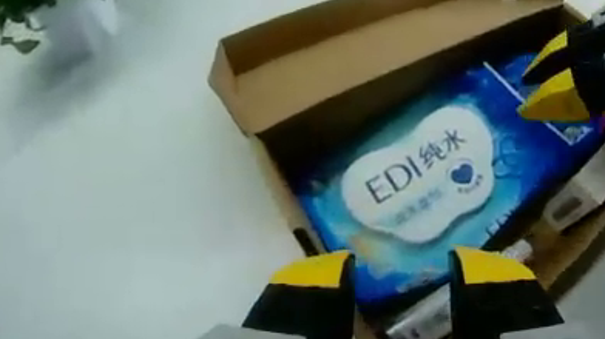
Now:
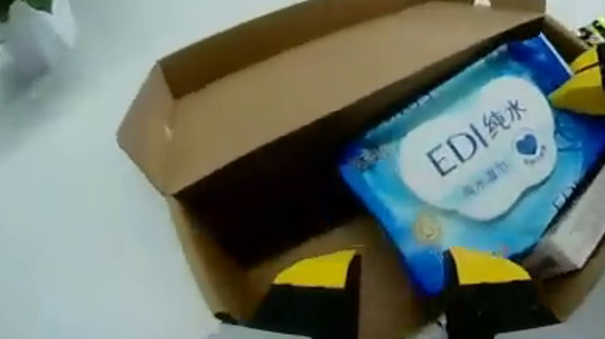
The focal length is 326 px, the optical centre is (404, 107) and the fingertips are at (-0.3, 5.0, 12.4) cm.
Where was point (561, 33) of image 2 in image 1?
[577, 18]
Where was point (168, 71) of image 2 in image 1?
[231, 49]
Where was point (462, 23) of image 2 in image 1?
[492, 11]
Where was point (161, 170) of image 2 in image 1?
[239, 118]
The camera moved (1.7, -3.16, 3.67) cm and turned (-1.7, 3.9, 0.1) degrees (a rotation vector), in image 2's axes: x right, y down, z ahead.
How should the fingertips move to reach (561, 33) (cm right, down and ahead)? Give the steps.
Same point in image 1: (577, 18)
Lens distortion: too large to triangulate
Depth ~ 24.0 cm
Right of the camera ~ 12.8 cm
Down from the camera ~ -6.1 cm
From the fingertips = (right, down, depth) - fingertips = (12.8, -6.1, 24.0) - (-0.3, 5.0, 12.4) = (13.1, -11.1, 11.6) cm
Between the fingers? no
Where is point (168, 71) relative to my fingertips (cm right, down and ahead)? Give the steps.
Same point in image 1: (231, 49)
Lens distortion: large, but it mostly cancels out here
Corrected for the turn = (231, 49) rotated by (1.7, -3.9, -0.1) degrees = (200, 37)
Disparity in y = 37 - 71 = -34 px
Pixels from centre = 37 - 107 = -70 px
Depth = (focal length * move down - pixels from centre * move ahead) / disparity = (326 * (-3.16) - (-70) * 3.67) / (-34) = (-1030.16 - (-256.9)) / (-34) = -773.26 / (-34) = 22.7 cm
Right of the camera ~ -20.3 cm
Down from the camera ~ -3.1 cm
From the fingertips = (right, down, depth) - fingertips = (-20.3, -3.1, 22.7) - (-0.3, 5.0, 12.4) = (-20.0, -8.1, 10.3) cm
Between the fingers? no
